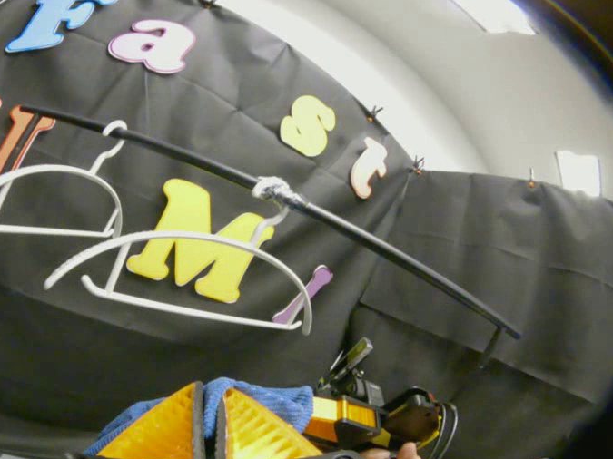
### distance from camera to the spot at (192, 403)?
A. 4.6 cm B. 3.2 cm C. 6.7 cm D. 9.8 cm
D

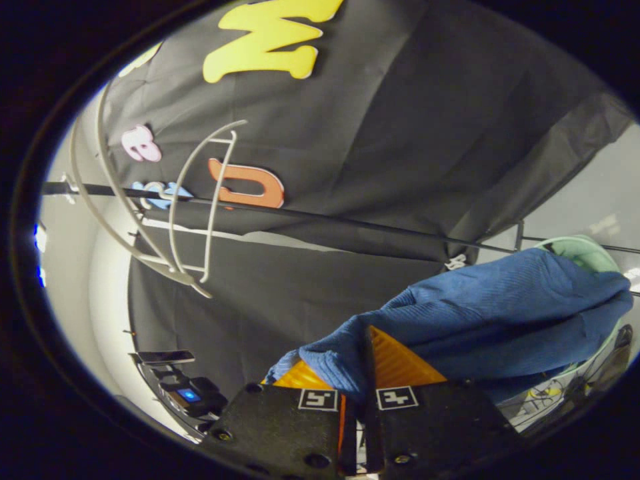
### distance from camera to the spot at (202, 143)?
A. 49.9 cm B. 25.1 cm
A

